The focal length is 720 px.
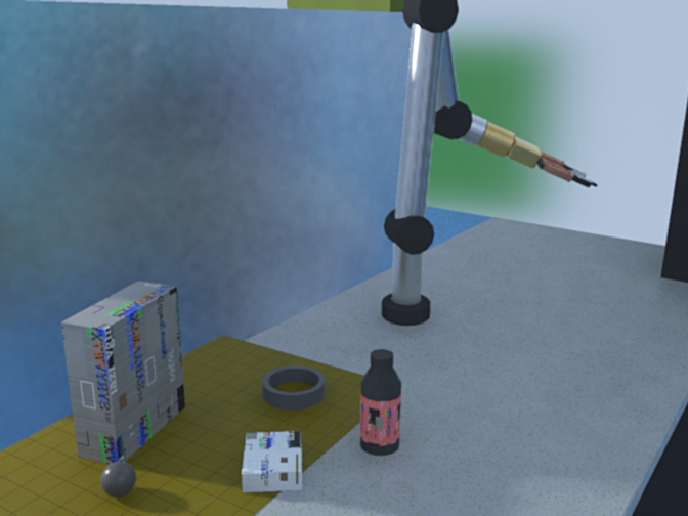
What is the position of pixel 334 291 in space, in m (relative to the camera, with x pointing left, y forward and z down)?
(0.027, 1.990, 0.092)

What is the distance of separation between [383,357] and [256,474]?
20.7 cm

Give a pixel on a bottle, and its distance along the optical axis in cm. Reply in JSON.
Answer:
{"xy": [380, 405], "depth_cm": 90.6}

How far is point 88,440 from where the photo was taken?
0.91 meters

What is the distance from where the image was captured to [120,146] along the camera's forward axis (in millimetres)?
1325

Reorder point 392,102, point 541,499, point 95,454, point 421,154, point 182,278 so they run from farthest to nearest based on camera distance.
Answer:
point 392,102
point 182,278
point 421,154
point 95,454
point 541,499

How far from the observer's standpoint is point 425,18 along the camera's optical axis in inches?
45.81

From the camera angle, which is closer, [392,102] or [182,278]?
[182,278]

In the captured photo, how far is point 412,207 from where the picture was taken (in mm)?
1272

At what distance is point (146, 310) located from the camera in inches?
36.37

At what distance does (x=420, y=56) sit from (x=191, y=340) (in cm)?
78.2

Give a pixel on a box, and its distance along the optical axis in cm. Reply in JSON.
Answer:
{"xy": [124, 370], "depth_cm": 89.3}

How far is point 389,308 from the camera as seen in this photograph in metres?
1.33

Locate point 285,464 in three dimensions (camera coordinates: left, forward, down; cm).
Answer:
(7.0, 86.3, 24.7)

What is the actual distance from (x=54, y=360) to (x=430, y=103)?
802mm

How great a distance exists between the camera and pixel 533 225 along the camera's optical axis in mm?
1985

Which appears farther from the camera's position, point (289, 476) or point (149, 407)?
point (149, 407)

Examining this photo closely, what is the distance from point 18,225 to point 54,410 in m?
0.35

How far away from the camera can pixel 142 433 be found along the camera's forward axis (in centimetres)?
94.6
